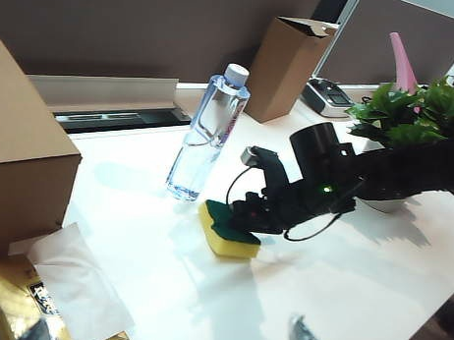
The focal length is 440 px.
From the camera's view, relative to the sponge, the tissue pack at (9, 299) is on the left.
Horizontally in the image, the plastic container at (225, 98) is, relative to the tissue pack, to the right.
the plastic container at (225, 98) is the destination; in depth from the camera, the tissue pack goes farther
Vertical direction of the plastic container at (225, 98) from the tissue pack in the frame: up
With the tissue pack as reference, camera depth of the sponge: farther.
